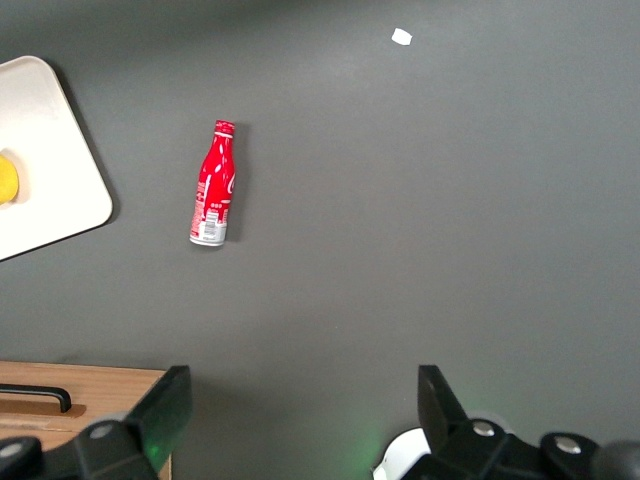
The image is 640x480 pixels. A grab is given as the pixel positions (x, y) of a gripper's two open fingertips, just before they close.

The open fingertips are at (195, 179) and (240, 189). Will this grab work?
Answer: Yes

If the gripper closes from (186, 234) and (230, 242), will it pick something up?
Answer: No

